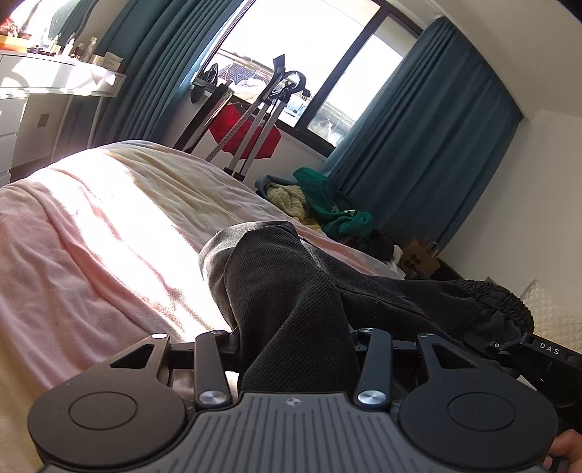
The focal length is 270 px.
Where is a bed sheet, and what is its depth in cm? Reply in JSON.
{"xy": [104, 234], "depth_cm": 24.1}
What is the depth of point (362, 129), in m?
1.606
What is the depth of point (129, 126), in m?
1.387
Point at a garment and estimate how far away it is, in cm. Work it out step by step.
Location: (338, 217)
Endpoints: (297, 182), (364, 237)
Apparent size = sqrt((364 - 297)^2 + (237 - 182)^2) = 87 px
Real size: about 51.3 cm
Depth = focal length * real size / apparent size = 270 * 51.3 / 87 = 159.2 cm
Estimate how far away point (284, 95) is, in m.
1.043
